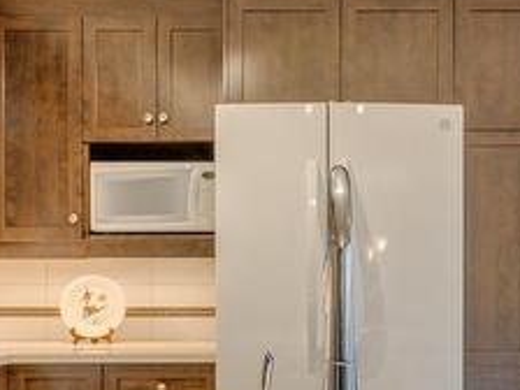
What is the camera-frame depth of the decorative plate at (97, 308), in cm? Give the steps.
Edge pixels: (93, 274), (93, 343)
Actual size across the view ≈ 29.8 cm
Apparent size = 343 - 274 = 69 px
Focal length ≈ 750 px
Distance from the camera = focal length × actual size / apparent size = 750 × 29.8 / 69 = 323.9 cm
